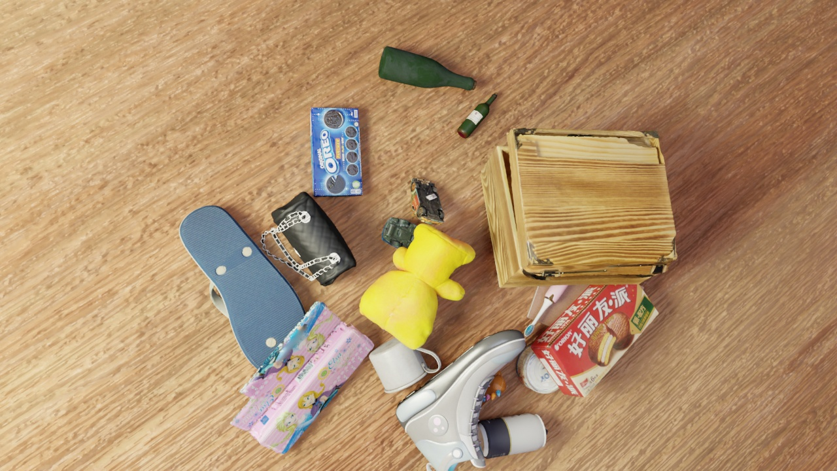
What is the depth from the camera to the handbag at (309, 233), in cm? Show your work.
Edges: (289, 201), (341, 274)
Actual size across the view ≈ 14.2 cm
Size in pixels = √((341 - 289)² + (274 - 201)²) = 90 px
Focal length ≈ 600 px
Depth = focal length × actual size / size in pixels = 600 × 14.2 / 90 = 94.7 cm
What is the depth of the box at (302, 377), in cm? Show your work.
Edges: (352, 326), (256, 440)
Actual size across the view ≈ 23.4 cm
Size in pixels = √((352 - 256)² + (440 - 326)²) = 149 px
Depth = focal length × actual size / size in pixels = 600 × 23.4 / 149 = 94.2 cm
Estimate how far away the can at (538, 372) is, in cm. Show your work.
Edges: (524, 349), (553, 392)
Actual size across the view ≈ 9.4 cm
Size in pixels = √((553 - 524)² + (392 - 349)²) = 52 px
Depth = focal length × actual size / size in pixels = 600 × 9.4 / 52 = 108.5 cm
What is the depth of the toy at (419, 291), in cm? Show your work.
Edges: (457, 239), (387, 332)
Actual size across the view ≈ 18.6 cm
Size in pixels = √((457 - 387)² + (332 - 239)²) = 116 px
Depth = focal length × actual size / size in pixels = 600 × 18.6 / 116 = 96.2 cm
